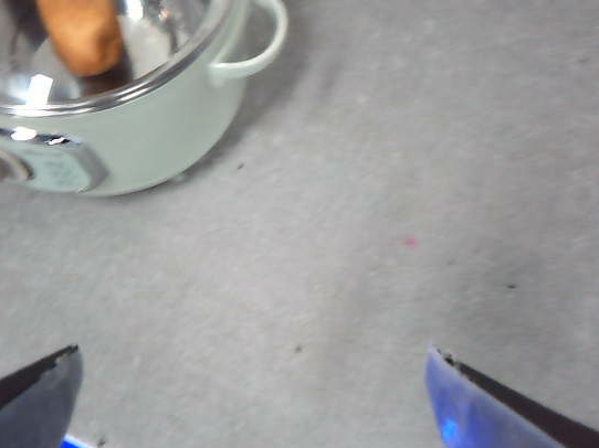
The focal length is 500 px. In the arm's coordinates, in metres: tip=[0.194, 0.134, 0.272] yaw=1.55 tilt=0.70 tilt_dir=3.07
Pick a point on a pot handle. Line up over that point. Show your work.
Pot handle: at (241, 68)
Where the gripper would land: (244, 405)
Offset right in the picture ≈ -0.010 m
Offset up in the picture ≈ 0.204 m
Picture right, in the arm's axes = (cos(yaw), sin(yaw)) = (cos(1.55), sin(1.55)) = (0.021, 1.000)
Picture up, in the arm's axes = (-sin(yaw), cos(yaw)) = (-1.000, 0.021)
Move = offset right * picture right + offset up * picture up = -0.010 * (0.021, 1.000) + 0.204 * (-1.000, 0.021) = (-0.204, -0.006) m
Target = tip + move = (0.194, 0.134) + (-0.204, -0.006) = (-0.010, 0.128) m
Length of the move = sqrt((-0.204)^2 + (-0.006)^2) = 0.204 m
Lined up before moving (within 0.02 m)? 0.204 >= 0.02, so no
